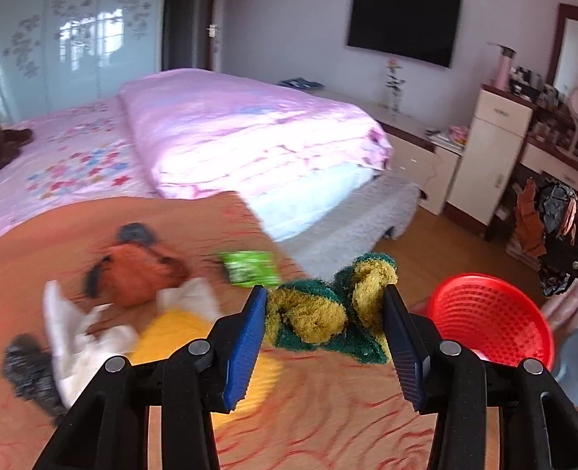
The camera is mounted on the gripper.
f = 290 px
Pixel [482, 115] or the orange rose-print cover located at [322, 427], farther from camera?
pixel [482, 115]
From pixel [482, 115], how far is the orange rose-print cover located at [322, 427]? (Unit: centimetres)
147.2 centimetres
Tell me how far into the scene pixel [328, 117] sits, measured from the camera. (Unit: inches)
35.0 inches
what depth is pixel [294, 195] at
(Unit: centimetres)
85.0 centimetres
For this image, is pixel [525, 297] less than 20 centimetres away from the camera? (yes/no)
no
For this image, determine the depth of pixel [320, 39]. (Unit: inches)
85.7 inches
